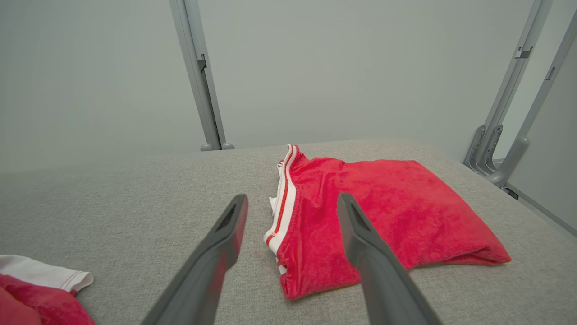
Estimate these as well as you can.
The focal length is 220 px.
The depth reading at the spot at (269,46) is 67 centimeters.
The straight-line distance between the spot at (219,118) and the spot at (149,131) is 24 centimeters.
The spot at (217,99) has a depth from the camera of 72 centimeters.
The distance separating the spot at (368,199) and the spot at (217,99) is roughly 65 centimeters.
